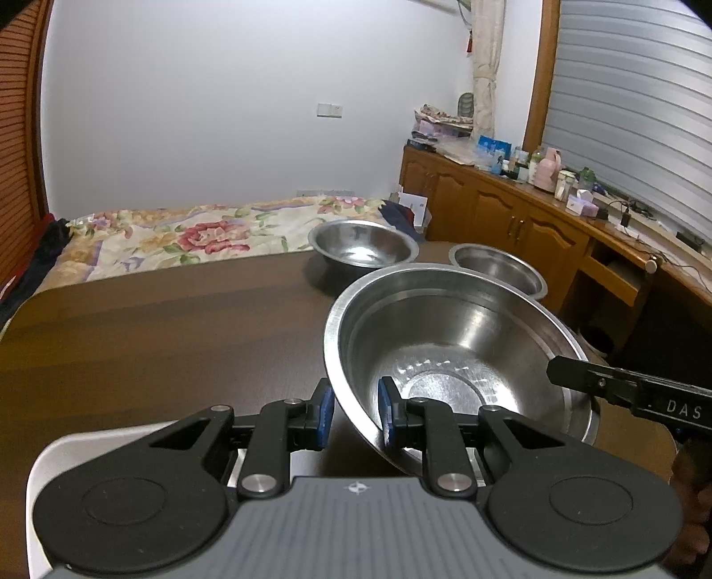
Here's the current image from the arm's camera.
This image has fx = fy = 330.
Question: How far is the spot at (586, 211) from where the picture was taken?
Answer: 1.132 m.

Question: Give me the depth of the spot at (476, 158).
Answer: 1.612 m.

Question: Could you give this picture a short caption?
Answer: A black gripper handles a shiny metal bowl over a brown table in a furnished room.

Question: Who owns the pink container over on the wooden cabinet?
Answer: The photo doesn't show who owns the pink container, so I can't tell.

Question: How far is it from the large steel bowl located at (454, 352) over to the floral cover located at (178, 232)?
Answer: 1.118 m.

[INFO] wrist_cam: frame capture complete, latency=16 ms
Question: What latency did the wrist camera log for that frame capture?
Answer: The log gives a latency of 16 ms.

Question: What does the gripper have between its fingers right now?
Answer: The rim of a large metal bowl

